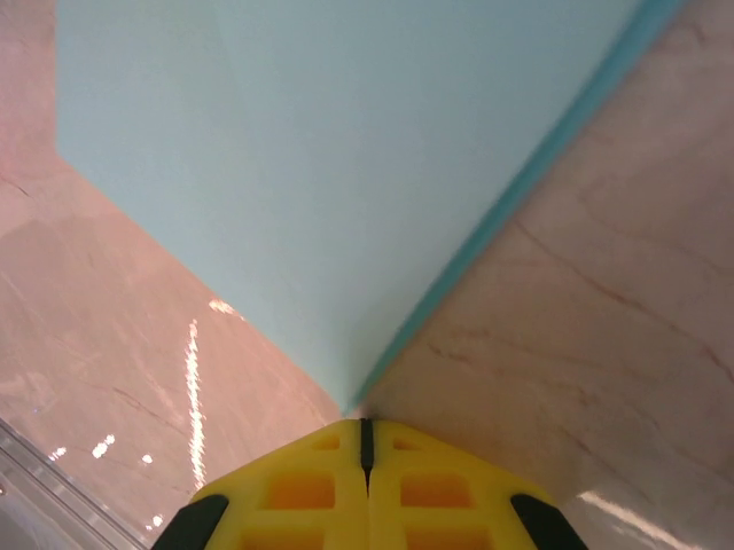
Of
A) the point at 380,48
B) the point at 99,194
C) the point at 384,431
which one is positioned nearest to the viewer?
the point at 380,48

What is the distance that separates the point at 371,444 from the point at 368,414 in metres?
0.013

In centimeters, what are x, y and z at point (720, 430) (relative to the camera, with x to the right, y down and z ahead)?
(4.8, 2.0, 5.9)

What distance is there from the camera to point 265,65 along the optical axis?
71 millimetres

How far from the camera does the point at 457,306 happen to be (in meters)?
0.071

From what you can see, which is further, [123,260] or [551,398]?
[123,260]

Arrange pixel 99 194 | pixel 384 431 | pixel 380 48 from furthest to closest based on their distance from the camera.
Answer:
pixel 99 194 → pixel 384 431 → pixel 380 48

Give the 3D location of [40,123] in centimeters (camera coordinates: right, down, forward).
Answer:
(-7.7, -3.7, 10.7)

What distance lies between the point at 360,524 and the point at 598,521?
0.146ft

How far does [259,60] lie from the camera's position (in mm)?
71

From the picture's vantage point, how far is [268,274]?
8.9cm

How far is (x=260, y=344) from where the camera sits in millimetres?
100

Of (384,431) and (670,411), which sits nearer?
(670,411)

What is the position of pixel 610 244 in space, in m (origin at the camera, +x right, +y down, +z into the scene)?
(0.031, -0.004, 0.057)

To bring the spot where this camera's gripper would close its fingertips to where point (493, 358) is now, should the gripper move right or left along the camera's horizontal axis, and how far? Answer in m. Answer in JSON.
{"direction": "right", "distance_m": 0.020}

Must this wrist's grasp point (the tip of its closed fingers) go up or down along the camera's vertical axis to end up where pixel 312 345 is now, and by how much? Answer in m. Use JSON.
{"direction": "up", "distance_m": 0.021}

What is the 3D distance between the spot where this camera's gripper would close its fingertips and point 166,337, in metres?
0.062

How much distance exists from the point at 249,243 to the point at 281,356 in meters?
0.026

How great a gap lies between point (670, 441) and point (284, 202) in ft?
0.230

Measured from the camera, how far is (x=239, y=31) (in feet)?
0.231

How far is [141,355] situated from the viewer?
129 mm

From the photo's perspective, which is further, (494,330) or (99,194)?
(99,194)

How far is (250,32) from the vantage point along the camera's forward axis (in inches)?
2.74

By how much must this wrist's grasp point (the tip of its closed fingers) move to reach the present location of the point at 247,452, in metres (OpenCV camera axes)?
(-0.033, 0.013, 0.029)

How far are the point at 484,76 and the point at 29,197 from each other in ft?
0.421

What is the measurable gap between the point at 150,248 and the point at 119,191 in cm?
1.4

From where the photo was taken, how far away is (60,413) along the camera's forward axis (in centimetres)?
18.4
